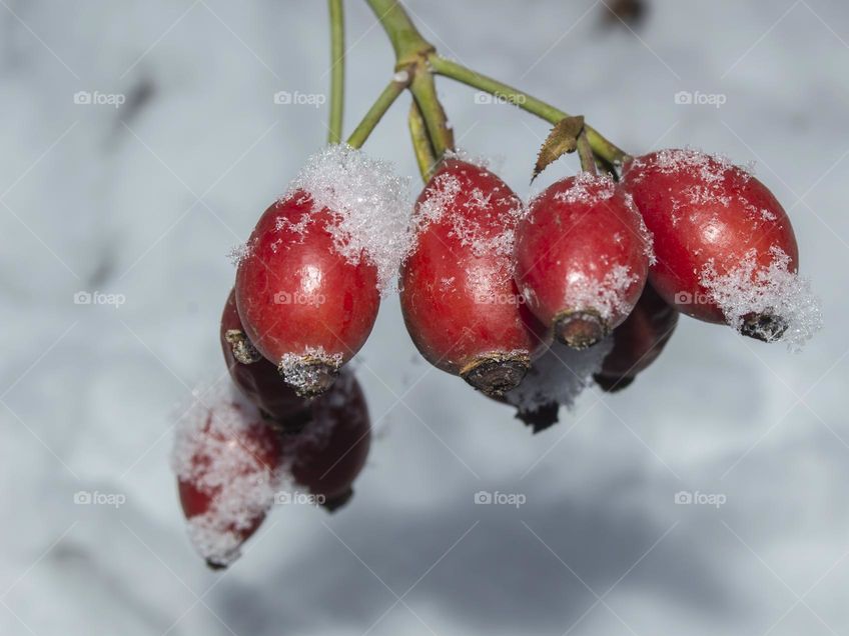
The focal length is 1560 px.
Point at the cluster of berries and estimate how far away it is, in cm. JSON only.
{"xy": [474, 305], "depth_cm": 12.3}
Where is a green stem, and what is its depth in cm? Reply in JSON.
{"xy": [523, 102], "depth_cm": 13.6}
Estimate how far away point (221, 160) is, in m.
0.180
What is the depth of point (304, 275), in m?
0.121
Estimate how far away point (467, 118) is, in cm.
18.3
